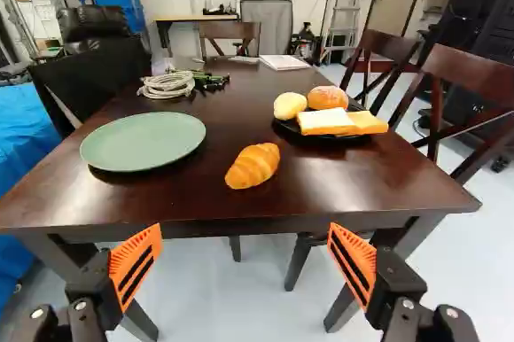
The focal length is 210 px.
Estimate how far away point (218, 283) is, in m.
0.92
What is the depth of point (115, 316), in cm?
11.9
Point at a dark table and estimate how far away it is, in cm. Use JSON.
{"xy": [217, 205], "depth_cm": 32.5}
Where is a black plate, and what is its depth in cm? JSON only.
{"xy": [347, 138], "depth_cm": 45.3}
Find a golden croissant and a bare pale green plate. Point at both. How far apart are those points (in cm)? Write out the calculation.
Golden croissant: at (253, 165), depth ≈ 34.0 cm
Bare pale green plate: at (143, 142), depth ≈ 45.9 cm
Offset in the image plane ≈ 24.2 cm
Depth offset = 45.9 - 34.0 = 11.9 cm
Straight-line distance = √(offset in the image plane² + depth offset²) = √(24.2² + 11.9²) = 27.0 cm
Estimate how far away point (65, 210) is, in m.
0.32
